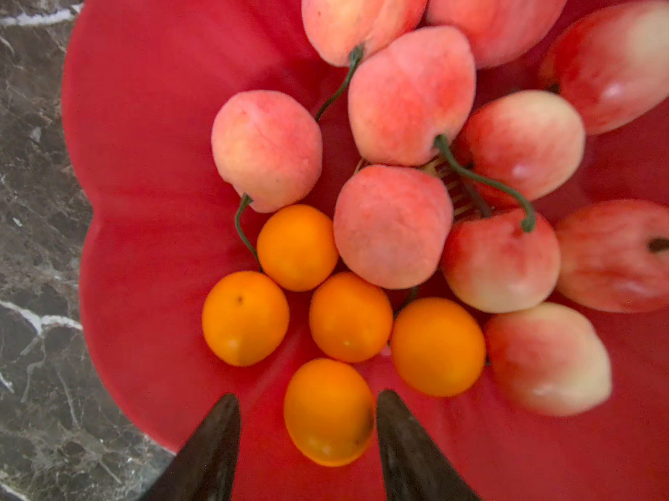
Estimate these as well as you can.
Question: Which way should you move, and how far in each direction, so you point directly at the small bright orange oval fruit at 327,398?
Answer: right 6mm and up 3mm

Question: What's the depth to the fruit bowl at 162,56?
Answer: 104mm

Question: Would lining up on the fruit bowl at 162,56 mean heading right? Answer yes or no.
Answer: no

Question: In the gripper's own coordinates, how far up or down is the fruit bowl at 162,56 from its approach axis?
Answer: up 100mm

